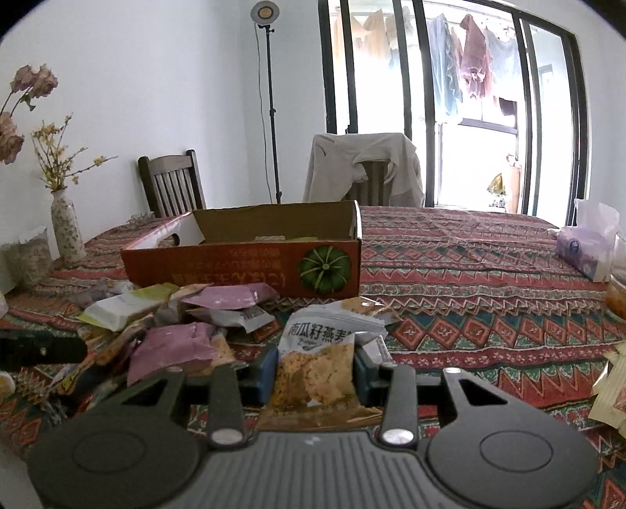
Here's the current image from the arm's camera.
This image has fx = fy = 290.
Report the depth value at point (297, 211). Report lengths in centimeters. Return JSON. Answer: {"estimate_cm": 51.8}
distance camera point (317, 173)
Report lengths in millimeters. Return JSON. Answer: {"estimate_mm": 1268}
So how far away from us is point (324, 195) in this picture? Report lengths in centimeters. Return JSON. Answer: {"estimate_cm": 129.0}
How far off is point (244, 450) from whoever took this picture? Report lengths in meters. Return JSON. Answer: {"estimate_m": 0.051}
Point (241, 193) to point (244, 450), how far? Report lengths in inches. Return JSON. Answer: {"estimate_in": 80.1}
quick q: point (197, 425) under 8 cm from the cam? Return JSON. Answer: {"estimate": false}
